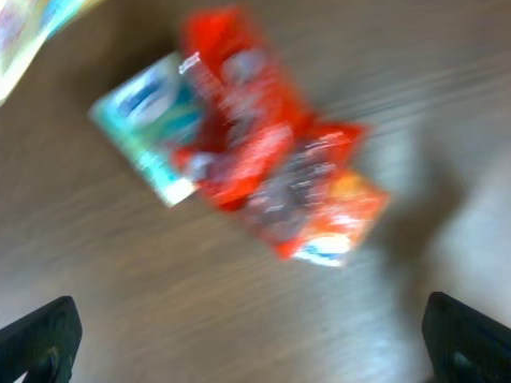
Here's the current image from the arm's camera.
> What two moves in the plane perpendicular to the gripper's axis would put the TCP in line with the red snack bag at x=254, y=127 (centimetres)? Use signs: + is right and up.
0.1, 2.5
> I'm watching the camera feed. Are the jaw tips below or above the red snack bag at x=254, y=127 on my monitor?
Below.
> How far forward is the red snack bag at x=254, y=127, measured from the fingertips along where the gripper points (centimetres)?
9.6
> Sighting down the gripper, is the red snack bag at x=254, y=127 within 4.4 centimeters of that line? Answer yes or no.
Yes.
